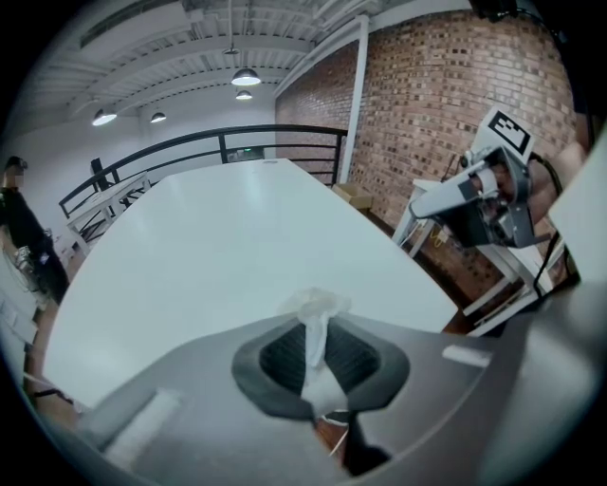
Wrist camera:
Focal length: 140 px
1. Which is further into the scene, the spot at (266, 216) or the spot at (222, 138)?
The spot at (222, 138)
2. ok so the spot at (409, 181) and the spot at (312, 169), which one is further away from the camera in this shot
The spot at (312, 169)
3. What distance separates the spot at (359, 214) from the camera? (in centimetres) Roughly is fine.
24 centimeters
4. What's the depth of the spot at (419, 141) in this frame? (in centimetres) Roughly is fine.
87 centimeters
5. What distance is the spot at (285, 159) from the camera at? (in centimetres) Roughly is fine.
60 centimeters
